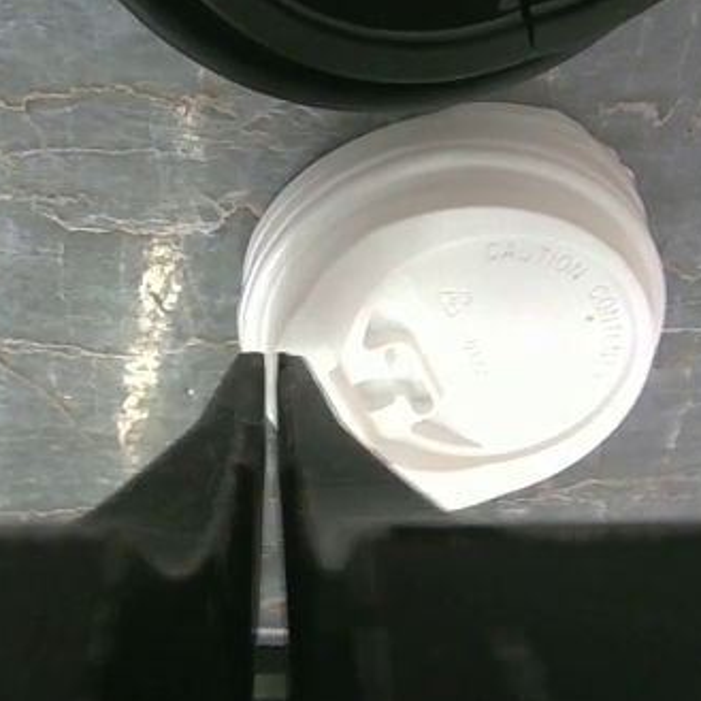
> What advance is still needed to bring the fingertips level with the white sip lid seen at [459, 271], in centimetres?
Around 1.7 centimetres forward.
